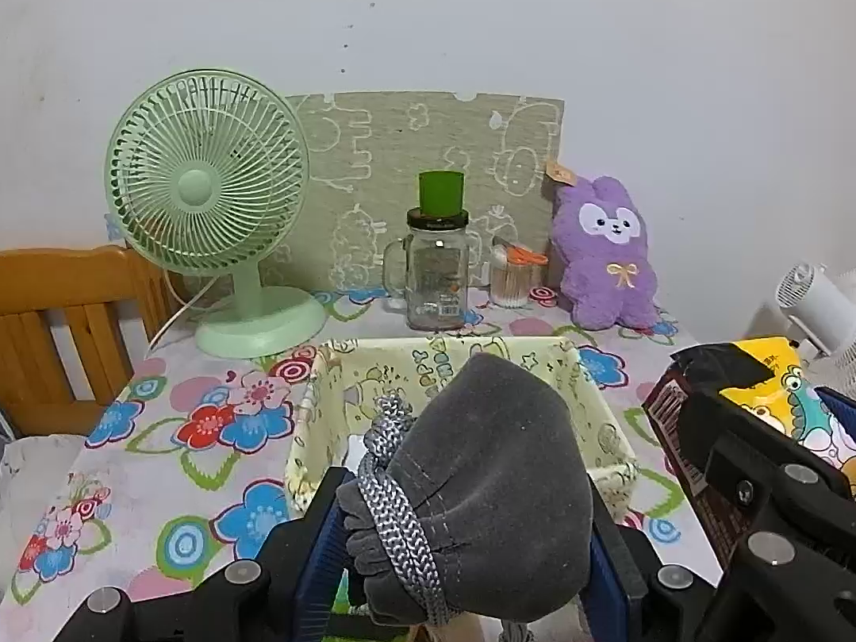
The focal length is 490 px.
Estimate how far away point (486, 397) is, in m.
0.10
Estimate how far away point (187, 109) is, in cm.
35.2
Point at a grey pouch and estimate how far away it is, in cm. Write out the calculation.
Pixel: (491, 474)
Edges: (348, 538), (581, 461)
Size in the image = sqrt((581 - 348)**2 + (538 - 461)**2) = 245 px
Actual size ~ 4.9 cm
Depth = focal length * actual size / size in the image = 490 * 4.9 / 245 = 9.8 cm
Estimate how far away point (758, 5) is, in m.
0.52
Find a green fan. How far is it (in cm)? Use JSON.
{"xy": [209, 155], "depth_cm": 37.4}
